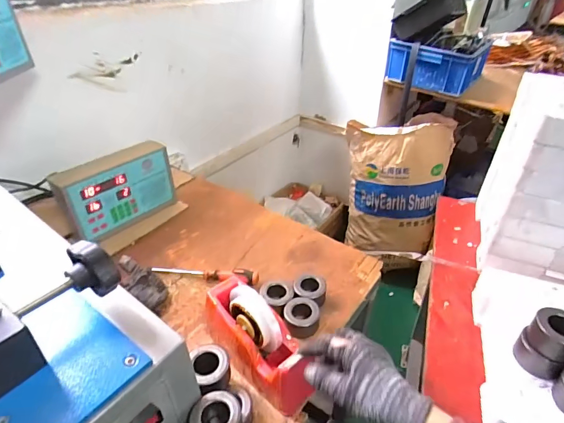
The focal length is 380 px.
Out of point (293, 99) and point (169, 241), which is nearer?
point (169, 241)

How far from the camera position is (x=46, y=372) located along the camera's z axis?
15.36 inches

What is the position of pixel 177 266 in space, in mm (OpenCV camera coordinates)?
(-208, 110, 781)

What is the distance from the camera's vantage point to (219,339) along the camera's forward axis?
61.8 centimetres

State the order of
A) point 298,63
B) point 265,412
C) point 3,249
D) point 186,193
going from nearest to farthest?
point 3,249 < point 265,412 < point 186,193 < point 298,63

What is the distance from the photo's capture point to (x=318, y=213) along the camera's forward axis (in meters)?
1.676

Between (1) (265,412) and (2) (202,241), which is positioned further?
(2) (202,241)

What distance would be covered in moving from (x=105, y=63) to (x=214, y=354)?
2.631 ft

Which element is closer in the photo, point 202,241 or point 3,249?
point 3,249

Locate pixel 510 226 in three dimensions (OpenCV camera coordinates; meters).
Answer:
(0.394, 0.026, 0.619)

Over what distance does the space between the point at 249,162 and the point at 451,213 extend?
3.212 ft

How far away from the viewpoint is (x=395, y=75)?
4.516ft

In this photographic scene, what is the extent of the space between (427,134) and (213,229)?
2.836 ft

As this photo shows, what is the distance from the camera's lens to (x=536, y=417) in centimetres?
43.1

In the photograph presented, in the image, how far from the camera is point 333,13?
142.9 cm

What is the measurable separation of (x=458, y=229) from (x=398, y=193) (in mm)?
583

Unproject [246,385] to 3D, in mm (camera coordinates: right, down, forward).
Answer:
(-52, 262, 578)

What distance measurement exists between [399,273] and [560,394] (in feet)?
3.594

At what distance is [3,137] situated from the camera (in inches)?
34.62

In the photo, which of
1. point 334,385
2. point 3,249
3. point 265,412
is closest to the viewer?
point 334,385

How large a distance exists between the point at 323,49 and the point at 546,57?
918mm

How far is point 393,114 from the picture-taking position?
1.580m

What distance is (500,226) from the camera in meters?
0.635
